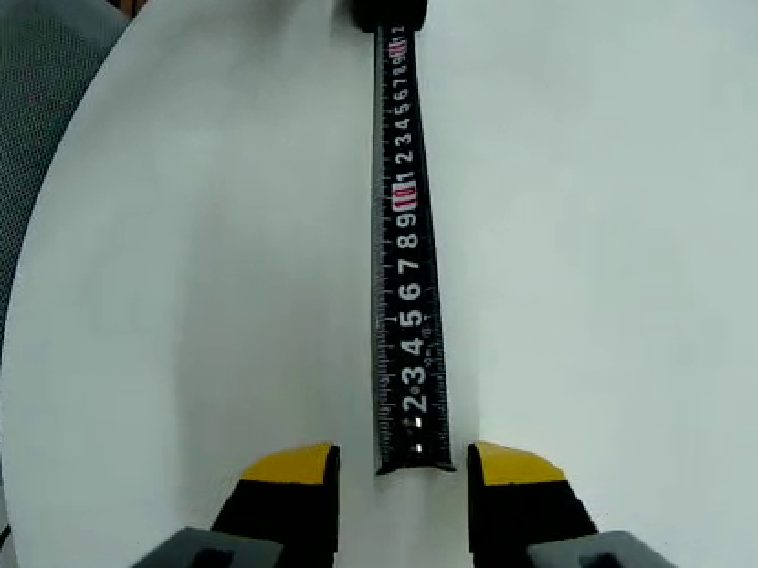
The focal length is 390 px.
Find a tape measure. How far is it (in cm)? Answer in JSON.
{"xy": [411, 406], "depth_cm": 12.3}
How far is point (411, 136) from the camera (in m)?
0.166
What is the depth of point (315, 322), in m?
0.151
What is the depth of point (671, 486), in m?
0.121
